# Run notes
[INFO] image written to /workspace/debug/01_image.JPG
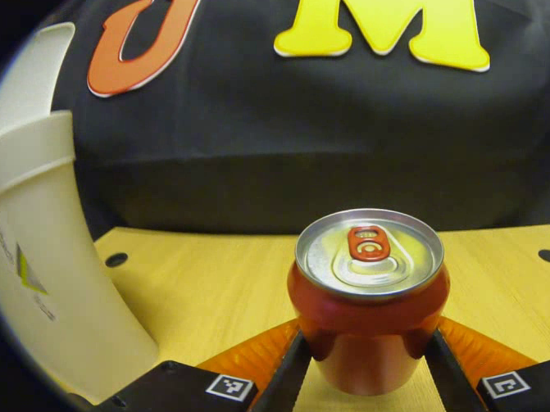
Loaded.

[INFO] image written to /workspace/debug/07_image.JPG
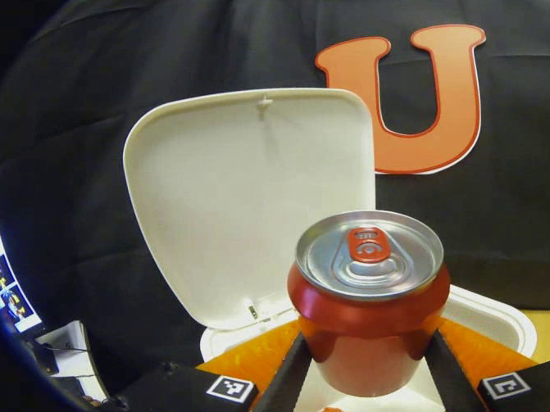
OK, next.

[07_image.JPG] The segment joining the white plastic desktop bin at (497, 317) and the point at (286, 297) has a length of 6.7 in.
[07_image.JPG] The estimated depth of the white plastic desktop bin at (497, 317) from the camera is 4.8 in.
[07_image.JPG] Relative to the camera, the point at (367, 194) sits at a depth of 8.9 in.
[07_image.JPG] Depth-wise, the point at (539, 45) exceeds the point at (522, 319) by 2.0 in.
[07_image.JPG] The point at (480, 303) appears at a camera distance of 5.6 in.
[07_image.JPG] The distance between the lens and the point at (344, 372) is 3.8 in.
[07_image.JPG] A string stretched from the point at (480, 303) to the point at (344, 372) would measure 5.3 in.
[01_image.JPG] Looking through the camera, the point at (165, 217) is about 20.6 in away.
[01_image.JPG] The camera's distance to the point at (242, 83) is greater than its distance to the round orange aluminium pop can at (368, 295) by 11.7 in.
